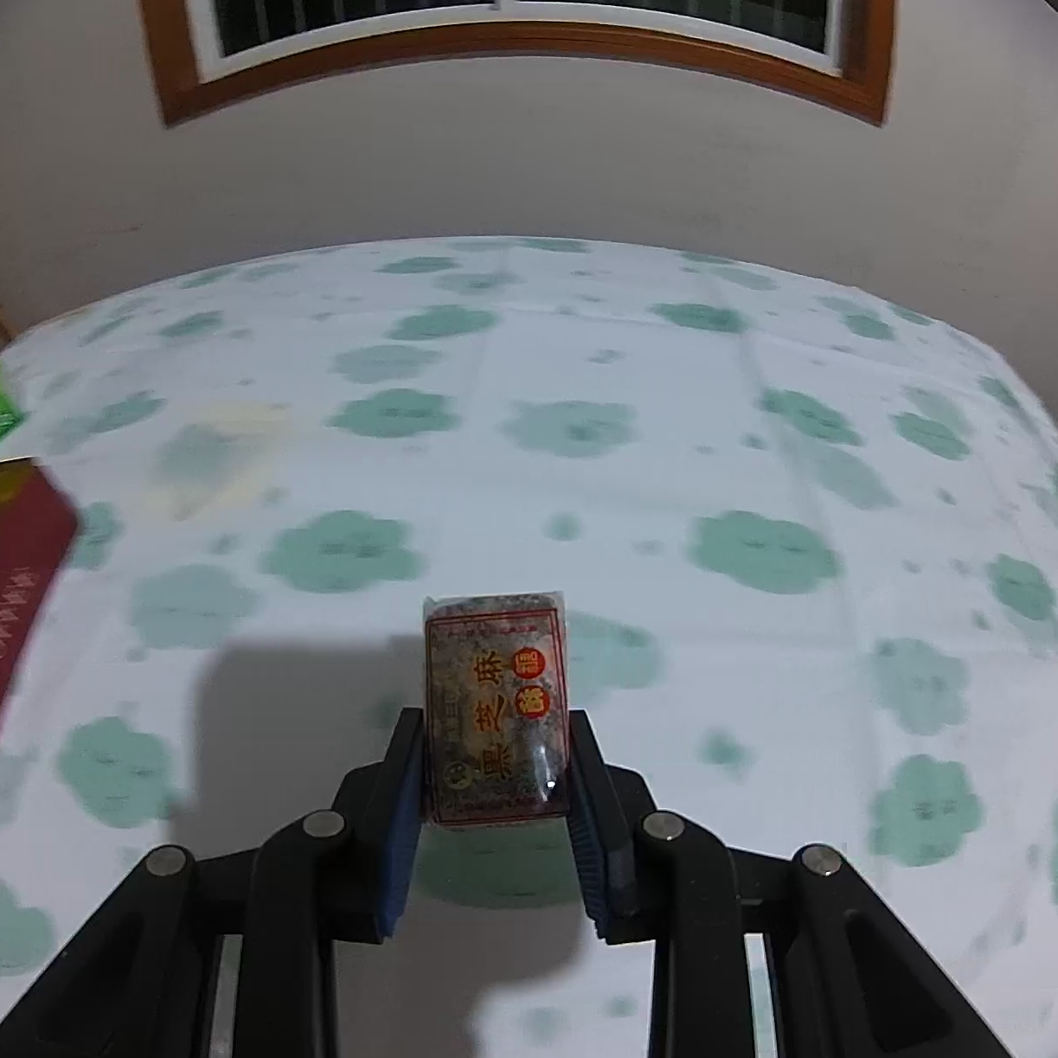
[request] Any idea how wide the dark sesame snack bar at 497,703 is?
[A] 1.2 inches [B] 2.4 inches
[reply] [A]
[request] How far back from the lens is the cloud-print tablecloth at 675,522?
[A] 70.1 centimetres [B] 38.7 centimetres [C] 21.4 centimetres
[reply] [C]
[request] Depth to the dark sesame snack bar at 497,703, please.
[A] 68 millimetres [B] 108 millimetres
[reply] [B]
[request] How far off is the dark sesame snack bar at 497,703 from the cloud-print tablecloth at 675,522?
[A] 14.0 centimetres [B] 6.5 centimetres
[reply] [A]
